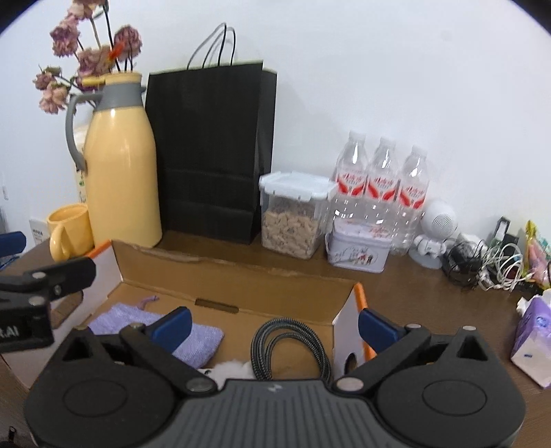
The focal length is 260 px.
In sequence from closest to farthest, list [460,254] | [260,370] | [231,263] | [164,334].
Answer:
[164,334]
[260,370]
[231,263]
[460,254]

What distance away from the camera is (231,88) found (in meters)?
0.357

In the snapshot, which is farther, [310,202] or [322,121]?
[322,121]

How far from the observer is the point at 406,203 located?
0.438m

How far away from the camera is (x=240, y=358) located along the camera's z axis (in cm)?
25.2

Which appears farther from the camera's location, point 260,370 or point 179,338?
point 260,370

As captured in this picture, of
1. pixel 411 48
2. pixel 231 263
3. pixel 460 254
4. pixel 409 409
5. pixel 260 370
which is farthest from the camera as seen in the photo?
pixel 460 254

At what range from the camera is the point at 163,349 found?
70 millimetres

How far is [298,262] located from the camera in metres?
0.437

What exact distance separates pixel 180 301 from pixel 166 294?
24 millimetres

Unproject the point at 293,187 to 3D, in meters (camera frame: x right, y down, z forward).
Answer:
(0.028, -0.096, 0.391)

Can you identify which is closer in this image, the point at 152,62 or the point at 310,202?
the point at 310,202

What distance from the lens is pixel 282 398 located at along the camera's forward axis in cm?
5.1

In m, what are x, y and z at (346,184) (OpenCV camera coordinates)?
(0.130, -0.120, 0.453)

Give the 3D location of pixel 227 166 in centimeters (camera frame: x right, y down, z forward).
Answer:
(-8.4, -14.2, 42.1)

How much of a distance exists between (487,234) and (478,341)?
1.946 ft

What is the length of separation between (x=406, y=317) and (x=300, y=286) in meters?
0.176

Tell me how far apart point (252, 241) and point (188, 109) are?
0.278m

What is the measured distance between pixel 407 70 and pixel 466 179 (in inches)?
10.24

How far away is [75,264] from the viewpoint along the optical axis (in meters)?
0.108

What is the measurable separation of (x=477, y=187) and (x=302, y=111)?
41.8cm

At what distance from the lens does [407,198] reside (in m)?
0.433

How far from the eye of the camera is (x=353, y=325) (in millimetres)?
239
